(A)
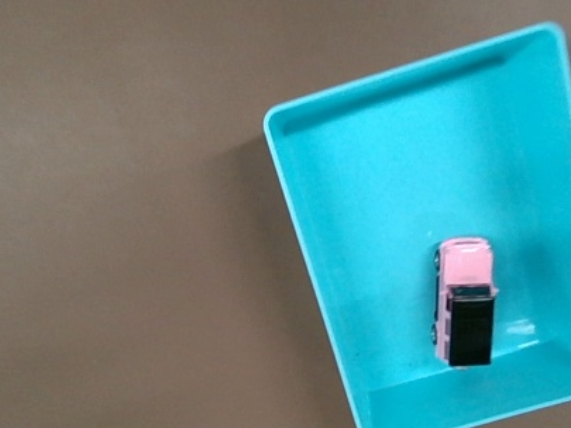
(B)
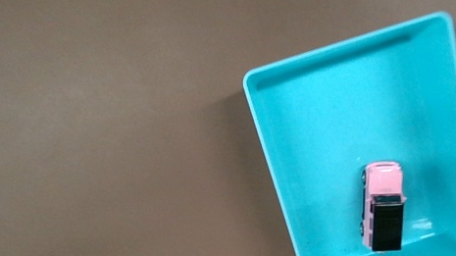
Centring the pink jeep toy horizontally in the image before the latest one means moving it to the left.
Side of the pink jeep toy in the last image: right.
